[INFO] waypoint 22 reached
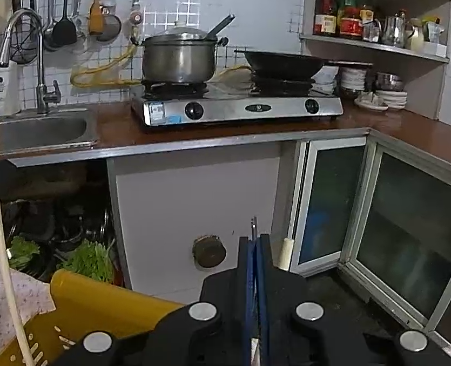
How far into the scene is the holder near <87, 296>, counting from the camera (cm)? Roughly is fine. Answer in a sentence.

The distance between the camera and the holder near <87, 296> comes out to 17 cm.

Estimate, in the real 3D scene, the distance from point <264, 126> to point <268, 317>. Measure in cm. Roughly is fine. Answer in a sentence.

The direct distance between point <264, 126> and point <268, 317> works out to 97 cm.

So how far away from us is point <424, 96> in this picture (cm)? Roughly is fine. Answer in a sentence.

From the viewpoint of this photo, point <424, 96> is 141 cm away.

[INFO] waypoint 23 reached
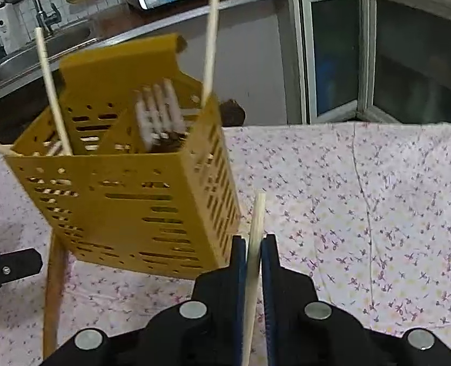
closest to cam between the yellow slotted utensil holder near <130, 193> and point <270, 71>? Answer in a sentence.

Comparing the yellow slotted utensil holder near <130, 193> and point <270, 71>, the smaller distance from the camera belongs to the yellow slotted utensil holder near <130, 193>.

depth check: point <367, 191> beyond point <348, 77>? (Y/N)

N.

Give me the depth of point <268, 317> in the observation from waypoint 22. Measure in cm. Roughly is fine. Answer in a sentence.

From where the picture was taken, point <268, 317> in the observation from waypoint 22 is about 8 cm away.

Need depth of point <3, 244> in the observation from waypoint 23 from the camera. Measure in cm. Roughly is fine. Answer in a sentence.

Relative to the camera, point <3, 244> in the observation from waypoint 23 sits at a depth of 31 cm.

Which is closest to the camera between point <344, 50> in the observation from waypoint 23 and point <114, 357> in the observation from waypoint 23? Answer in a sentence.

Looking at point <344, 50> in the observation from waypoint 23 and point <114, 357> in the observation from waypoint 23, the camera sits closer to point <114, 357> in the observation from waypoint 23.

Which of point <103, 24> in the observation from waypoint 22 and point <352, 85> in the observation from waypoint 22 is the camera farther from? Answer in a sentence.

Between point <352, 85> in the observation from waypoint 22 and point <103, 24> in the observation from waypoint 22, the one that lies farther from the camera is point <352, 85> in the observation from waypoint 22.

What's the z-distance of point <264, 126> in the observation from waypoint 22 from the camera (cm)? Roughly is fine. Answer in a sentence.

Along the camera's viewing axis, point <264, 126> in the observation from waypoint 22 is 102 cm out.

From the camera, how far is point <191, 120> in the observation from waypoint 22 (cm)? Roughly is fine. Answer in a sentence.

From the lens, point <191, 120> in the observation from waypoint 22 is about 93 cm away.

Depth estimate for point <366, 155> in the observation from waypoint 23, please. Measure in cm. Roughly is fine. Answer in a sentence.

From where the picture was taken, point <366, 155> in the observation from waypoint 23 is about 31 cm away.

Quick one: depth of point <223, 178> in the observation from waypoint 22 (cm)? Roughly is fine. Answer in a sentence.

Measured from the camera, point <223, 178> in the observation from waypoint 22 is 106 cm away.

